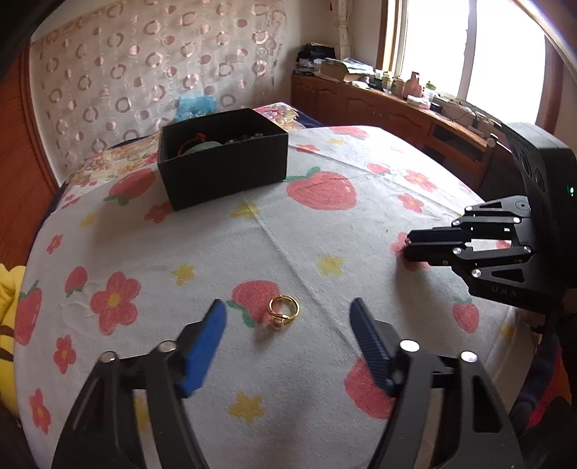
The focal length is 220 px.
the spot at pixel (448, 155) depth (from camera) (centimetres)	92.5
depth excess of the black open box near (223, 158) over the spot at pixel (393, 359) (centimetres)	12.1
distance camera to the spot at pixel (172, 279) (centimetres)	15.1
farthest of the spot at pixel (209, 239) and the pearl near (283, 312)	spot at pixel (209, 239)
the spot at pixel (437, 259) range from camera (centimetres)	14.7
depth of the wooden cabinet near (389, 108) (centimetres)	112.0
